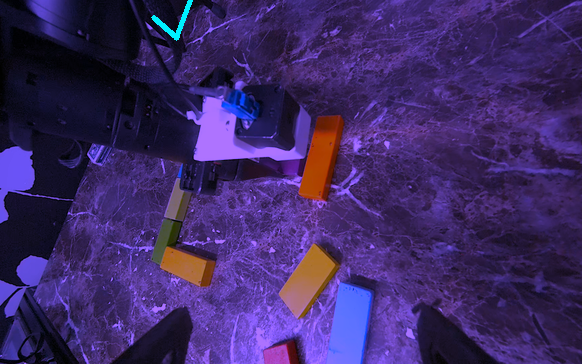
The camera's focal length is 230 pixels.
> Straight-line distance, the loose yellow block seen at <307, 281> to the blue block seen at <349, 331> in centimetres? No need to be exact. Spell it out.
five centimetres
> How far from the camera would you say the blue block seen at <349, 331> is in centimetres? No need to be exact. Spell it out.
eighteen centimetres
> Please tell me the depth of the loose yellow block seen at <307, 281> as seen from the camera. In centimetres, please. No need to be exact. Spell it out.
twenty-one centimetres
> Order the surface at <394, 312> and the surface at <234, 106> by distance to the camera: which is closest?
the surface at <234, 106>
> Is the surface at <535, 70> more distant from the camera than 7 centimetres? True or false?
true
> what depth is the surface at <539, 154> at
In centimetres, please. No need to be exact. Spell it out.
sixteen centimetres
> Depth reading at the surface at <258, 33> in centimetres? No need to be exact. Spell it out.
thirty-nine centimetres
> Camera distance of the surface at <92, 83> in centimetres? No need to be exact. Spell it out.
fifteen centimetres
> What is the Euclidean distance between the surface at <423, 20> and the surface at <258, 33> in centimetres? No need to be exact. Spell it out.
twenty-six centimetres
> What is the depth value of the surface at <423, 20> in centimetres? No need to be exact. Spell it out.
twenty-five centimetres
